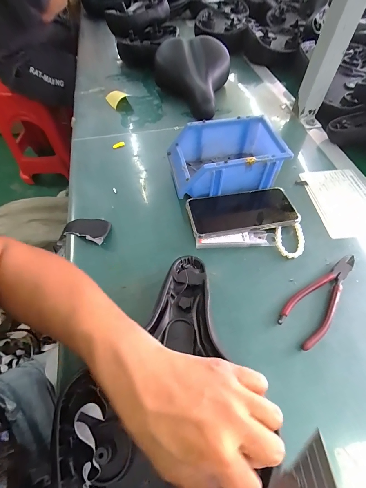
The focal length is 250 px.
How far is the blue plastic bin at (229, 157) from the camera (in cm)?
43.2
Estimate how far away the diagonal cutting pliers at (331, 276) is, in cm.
32.9
